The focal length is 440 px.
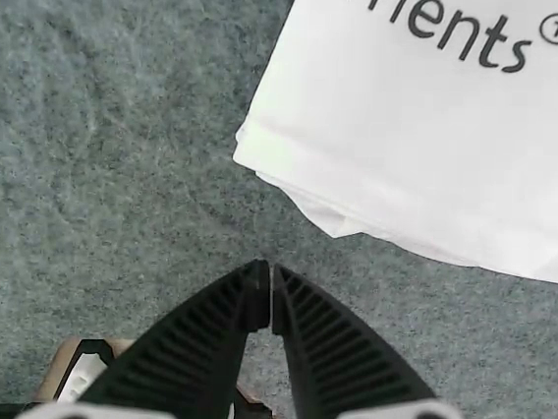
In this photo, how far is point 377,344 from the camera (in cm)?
9.7

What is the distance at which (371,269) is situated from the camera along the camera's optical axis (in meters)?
0.24

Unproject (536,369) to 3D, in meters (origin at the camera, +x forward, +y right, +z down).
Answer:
(0.265, 0.157, 0.097)

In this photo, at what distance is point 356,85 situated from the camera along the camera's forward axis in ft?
0.50

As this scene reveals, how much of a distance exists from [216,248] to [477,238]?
0.435 feet

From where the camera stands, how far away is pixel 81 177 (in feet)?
0.74

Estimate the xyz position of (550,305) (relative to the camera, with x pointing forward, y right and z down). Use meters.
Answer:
(0.246, 0.154, 0.054)

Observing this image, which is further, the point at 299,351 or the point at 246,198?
the point at 246,198

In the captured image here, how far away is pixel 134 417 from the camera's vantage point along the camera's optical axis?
0.07 m

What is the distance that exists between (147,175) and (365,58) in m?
0.12

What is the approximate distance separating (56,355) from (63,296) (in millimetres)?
44

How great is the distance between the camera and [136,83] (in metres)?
0.20

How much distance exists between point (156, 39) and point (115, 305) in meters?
0.15

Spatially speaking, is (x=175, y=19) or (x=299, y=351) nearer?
(x=299, y=351)

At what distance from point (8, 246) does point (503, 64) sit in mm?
250

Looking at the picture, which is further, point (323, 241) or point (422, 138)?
point (323, 241)

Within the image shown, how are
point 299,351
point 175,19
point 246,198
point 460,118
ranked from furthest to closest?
1. point 246,198
2. point 175,19
3. point 460,118
4. point 299,351

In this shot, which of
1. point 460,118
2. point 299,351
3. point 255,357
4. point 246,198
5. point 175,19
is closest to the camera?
point 299,351

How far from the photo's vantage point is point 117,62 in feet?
0.66

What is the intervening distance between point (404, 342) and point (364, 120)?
16.0 cm

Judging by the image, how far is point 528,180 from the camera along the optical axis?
0.15 metres

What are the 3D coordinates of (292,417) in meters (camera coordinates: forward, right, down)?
(0.289, 0.009, 0.134)

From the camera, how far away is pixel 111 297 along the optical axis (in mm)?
255
